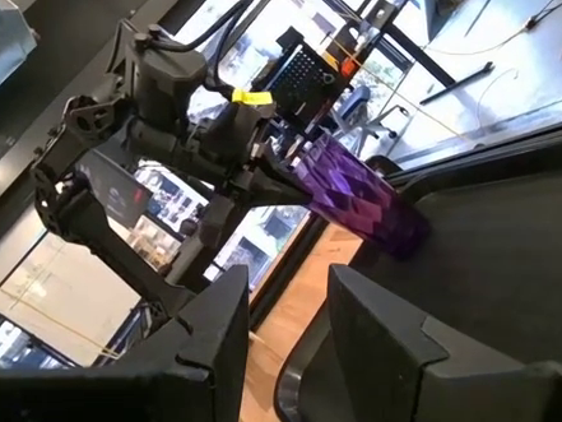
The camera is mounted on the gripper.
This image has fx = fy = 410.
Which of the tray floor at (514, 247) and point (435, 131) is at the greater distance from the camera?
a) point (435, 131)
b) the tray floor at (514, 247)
a
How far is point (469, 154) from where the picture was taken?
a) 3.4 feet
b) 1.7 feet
b
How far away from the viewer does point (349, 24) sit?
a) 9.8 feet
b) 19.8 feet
a
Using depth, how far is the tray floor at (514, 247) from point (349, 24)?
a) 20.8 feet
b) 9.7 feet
b
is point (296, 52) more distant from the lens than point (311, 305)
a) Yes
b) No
a
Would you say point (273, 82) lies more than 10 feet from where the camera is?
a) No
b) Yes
a
